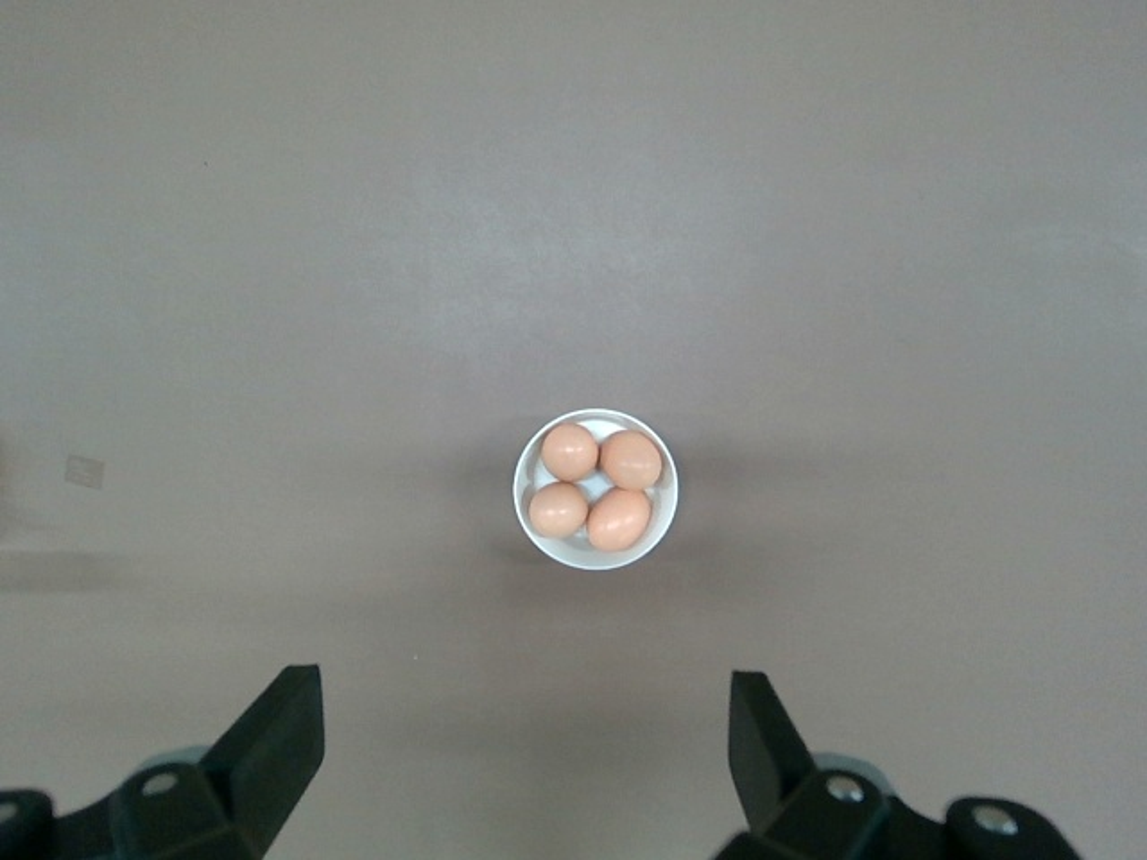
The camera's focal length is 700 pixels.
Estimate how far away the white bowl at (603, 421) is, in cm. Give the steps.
Physical span ≈ 12.1 cm
Edge pixels: (513, 489), (676, 489)
Apparent span = 676 - 513 = 163 px
Distance from the camera = focal length * physical span / apparent span = 700 * 12.1 / 163 = 52.0 cm
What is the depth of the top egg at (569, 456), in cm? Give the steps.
Physical span ≈ 4.1 cm
Edge pixels: (569, 423), (569, 481)
Apparent span = 481 - 423 = 58 px
Distance from the camera = focal length * physical span / apparent span = 700 * 4.1 / 58 = 49.5 cm
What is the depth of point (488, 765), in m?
0.58
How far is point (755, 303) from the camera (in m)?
0.53
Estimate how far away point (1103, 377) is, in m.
0.54
